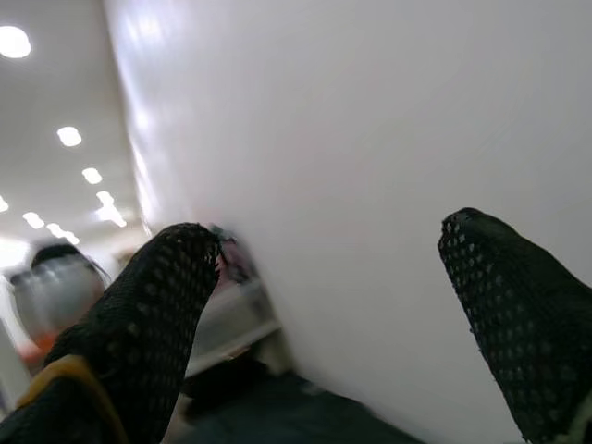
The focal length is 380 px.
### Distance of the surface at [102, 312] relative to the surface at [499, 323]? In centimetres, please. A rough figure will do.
8 cm

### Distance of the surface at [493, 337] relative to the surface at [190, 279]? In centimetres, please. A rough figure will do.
7 cm

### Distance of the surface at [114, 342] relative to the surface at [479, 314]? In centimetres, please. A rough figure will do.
7 cm

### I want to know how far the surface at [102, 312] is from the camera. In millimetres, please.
64 mm

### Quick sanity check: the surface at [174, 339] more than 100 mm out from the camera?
Nope

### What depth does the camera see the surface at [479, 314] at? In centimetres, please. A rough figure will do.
8 cm

